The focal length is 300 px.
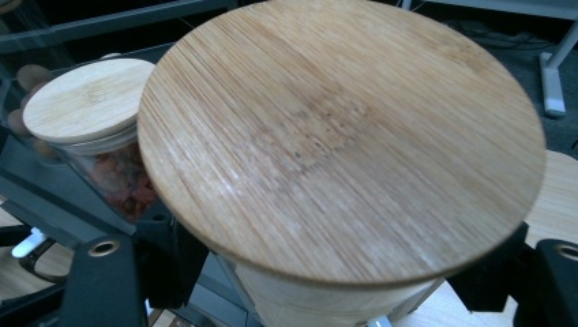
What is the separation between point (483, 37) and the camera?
1.659 metres

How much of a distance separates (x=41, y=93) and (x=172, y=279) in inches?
5.36

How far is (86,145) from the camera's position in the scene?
13.4cm

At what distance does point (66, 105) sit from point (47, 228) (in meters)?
0.108

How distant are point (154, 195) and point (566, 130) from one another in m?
1.605

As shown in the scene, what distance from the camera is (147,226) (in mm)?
78

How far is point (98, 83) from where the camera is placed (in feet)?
0.507

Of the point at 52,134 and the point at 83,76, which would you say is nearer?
the point at 52,134

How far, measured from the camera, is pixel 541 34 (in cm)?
163.6

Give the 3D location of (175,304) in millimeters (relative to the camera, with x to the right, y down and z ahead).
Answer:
(-32, 40, 84)

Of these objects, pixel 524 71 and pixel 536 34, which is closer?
pixel 524 71

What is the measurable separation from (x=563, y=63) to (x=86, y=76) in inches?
79.72

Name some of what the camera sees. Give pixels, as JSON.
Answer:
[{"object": "jar", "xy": [327, 292]}]

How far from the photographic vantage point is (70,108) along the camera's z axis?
0.141 meters

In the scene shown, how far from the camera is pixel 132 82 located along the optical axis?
6.03 inches

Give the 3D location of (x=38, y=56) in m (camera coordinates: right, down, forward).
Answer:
(-0.157, -0.068, 0.186)

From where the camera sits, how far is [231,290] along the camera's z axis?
0.542ft

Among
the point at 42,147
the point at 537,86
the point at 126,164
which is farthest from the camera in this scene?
the point at 537,86
